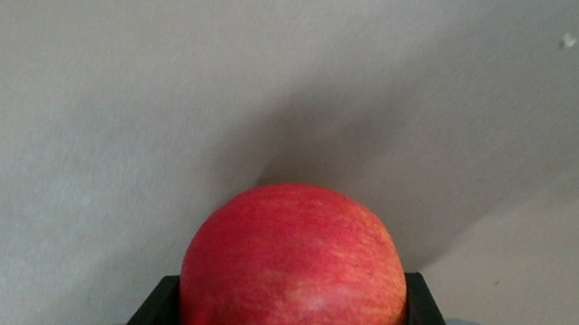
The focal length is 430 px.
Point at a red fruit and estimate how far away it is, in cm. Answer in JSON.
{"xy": [292, 279], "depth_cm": 11.6}
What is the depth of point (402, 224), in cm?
18.0
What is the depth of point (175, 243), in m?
0.180
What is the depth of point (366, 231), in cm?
13.1
